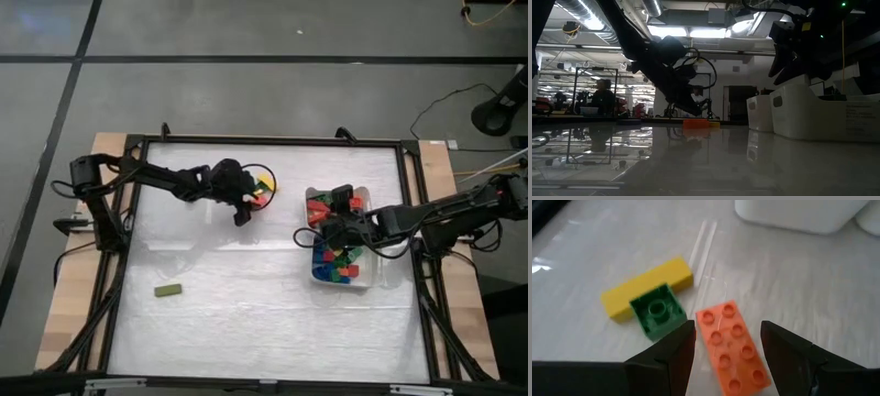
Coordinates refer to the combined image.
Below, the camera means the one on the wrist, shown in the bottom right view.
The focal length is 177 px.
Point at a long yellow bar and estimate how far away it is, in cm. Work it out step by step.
Location: (643, 287)
Edges: (605, 310), (690, 269)
Size in the image = √((690 - 605)² + (310 - 269)²) = 94 px
Physical size ≈ 7.6 cm
Distance = focal length · physical size / size in the image = 177 · 7.6 / 94 = 14.3 cm
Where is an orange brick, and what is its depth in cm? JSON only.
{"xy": [731, 347], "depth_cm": 11.8}
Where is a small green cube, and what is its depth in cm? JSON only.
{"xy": [658, 312], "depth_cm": 13.6}
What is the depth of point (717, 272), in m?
0.172
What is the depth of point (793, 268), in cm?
17.5
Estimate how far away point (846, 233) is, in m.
0.198
